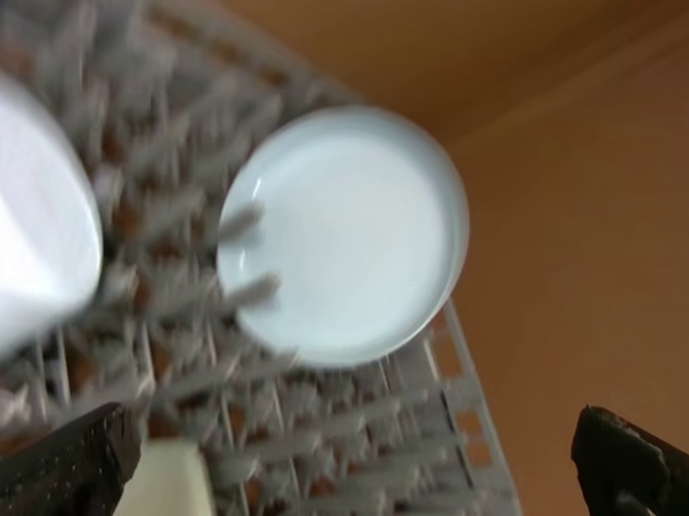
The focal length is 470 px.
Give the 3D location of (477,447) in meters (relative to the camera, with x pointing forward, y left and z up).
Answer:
(0.475, -0.137, -0.196)

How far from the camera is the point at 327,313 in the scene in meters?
0.338

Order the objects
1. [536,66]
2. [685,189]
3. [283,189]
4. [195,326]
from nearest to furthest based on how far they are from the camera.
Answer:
[195,326] < [283,189] < [685,189] < [536,66]

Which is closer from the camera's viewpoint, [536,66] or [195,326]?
[195,326]

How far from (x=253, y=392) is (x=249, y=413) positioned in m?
0.018

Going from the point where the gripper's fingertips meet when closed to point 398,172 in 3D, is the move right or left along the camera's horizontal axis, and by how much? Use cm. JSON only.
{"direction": "right", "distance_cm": 3.9}

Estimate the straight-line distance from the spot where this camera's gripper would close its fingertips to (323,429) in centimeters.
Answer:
29.5

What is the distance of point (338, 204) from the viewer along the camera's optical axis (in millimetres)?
357

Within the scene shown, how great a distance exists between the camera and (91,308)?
0.941ft

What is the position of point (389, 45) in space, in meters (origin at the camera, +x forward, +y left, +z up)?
(0.465, -0.046, 0.214)

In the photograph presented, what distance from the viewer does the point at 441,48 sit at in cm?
48.8

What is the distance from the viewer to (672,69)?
0.524 metres

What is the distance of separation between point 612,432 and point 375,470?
345 mm

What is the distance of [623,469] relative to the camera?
3.01 inches

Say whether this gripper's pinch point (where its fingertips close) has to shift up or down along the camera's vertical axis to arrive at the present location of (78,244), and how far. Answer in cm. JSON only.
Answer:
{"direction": "up", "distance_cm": 4.1}

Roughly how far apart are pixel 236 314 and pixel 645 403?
454mm

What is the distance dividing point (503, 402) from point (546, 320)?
4.61 inches

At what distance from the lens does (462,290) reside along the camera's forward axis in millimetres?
638

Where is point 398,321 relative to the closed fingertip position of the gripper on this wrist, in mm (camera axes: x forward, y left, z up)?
(221, -35, -9)

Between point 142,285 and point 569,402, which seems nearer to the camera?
point 142,285

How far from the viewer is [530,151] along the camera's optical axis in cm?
60.8

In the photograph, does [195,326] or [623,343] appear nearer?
[195,326]

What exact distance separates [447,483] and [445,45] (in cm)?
44.0

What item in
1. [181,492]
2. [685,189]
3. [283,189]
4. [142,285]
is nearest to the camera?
[181,492]

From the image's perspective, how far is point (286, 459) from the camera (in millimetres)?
346

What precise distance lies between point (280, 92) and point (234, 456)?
325mm

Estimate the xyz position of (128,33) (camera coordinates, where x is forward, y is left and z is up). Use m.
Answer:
(0.335, 0.155, 0.162)
